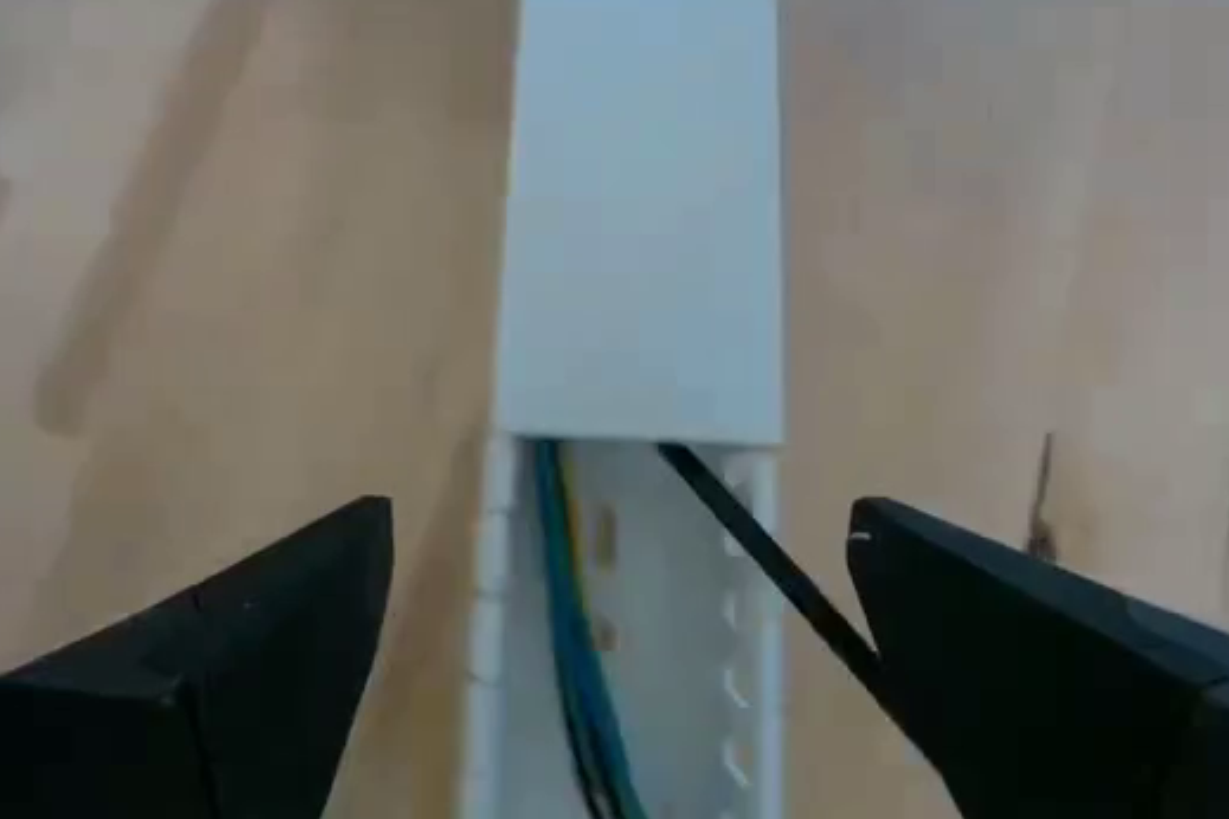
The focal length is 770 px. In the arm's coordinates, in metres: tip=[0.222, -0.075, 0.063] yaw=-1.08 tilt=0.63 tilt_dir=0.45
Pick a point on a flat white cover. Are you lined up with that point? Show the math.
Flat white cover: at (645, 207)
Spot straight below the gripper: (572, 568)
Error right in the picture ≈ 0.011 m
Error up in the picture ≈ 0.061 m
Picture right, in the arm's axes = (cos(yaw), sin(yaw)) = (cos(-1.08), sin(-1.08)) = (0.471, -0.882)
Picture up, in the arm's axes = (-sin(yaw), cos(yaw)) = (0.882, 0.471)
Move = error right * picture right + error up * picture up = 0.011 * (0.471, -0.882) + 0.061 * (0.882, 0.471) = (0.059, 0.019) m
Target = tip + move = (0.222, -0.075) + (0.059, 0.019) = (0.281, -0.056) m
Length of the move = sqrt(0.059^2 + 0.019^2) = 0.062 m
Lined up (within 0.02 m)? 0.062 >= 0.02, so no
